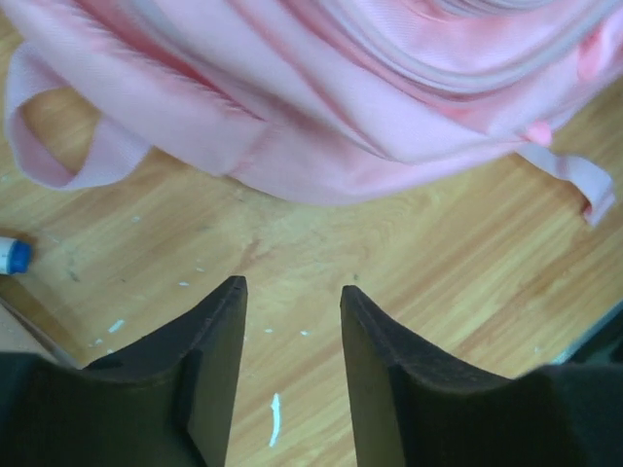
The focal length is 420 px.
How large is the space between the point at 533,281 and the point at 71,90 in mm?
307

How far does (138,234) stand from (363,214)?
0.401 feet

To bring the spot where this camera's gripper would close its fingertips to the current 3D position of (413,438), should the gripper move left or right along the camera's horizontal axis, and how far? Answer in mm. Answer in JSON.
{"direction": "right", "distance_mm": 21}

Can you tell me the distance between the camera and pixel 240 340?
0.134 metres

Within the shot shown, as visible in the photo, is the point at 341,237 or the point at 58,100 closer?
the point at 58,100

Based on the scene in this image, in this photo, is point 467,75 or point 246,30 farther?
point 467,75

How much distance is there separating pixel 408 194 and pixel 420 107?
105mm

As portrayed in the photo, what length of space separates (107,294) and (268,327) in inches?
3.36

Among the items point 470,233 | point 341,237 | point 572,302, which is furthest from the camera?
point 572,302

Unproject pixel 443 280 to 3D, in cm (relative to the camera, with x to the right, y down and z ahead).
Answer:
(8.4, 3.0, 27.3)

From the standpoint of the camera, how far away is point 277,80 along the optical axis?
142mm

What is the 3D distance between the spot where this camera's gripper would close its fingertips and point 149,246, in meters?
0.091

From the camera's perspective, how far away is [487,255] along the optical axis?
11.17 inches

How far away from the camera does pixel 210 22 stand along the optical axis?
0.434ft

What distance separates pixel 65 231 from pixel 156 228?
0.040m

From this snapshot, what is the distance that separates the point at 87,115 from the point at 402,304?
20.1 cm

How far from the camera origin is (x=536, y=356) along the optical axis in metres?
0.318

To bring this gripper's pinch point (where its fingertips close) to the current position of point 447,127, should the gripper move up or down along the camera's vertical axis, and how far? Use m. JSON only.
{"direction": "up", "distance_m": 0.059}

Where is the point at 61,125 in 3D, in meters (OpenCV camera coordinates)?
(-0.111, -0.048, 0.180)

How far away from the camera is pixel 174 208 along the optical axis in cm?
20.4

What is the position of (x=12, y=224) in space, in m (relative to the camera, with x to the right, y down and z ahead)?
(-0.133, -0.004, 0.179)

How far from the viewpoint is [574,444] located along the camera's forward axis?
0.031 m

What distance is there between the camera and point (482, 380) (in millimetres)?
62

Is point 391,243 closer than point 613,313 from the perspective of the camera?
Yes

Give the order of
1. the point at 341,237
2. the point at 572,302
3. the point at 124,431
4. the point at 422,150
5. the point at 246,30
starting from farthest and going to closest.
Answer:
the point at 572,302, the point at 341,237, the point at 422,150, the point at 246,30, the point at 124,431

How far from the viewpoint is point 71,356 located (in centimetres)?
19.7

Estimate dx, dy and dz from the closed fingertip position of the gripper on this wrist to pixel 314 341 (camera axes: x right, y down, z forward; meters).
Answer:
(0.009, 0.043, 0.096)
